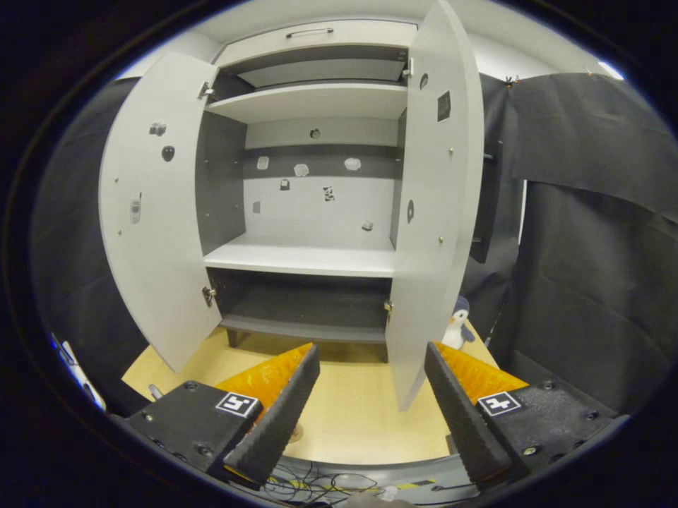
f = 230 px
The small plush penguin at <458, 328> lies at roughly 53.9 centimeters from the camera.
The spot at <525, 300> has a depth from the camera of 68.9 centimeters.
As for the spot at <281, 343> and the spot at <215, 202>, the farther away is the spot at <281, 343>.
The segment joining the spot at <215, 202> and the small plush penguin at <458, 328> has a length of 77.9 centimeters.
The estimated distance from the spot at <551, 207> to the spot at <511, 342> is 70.9 centimeters.
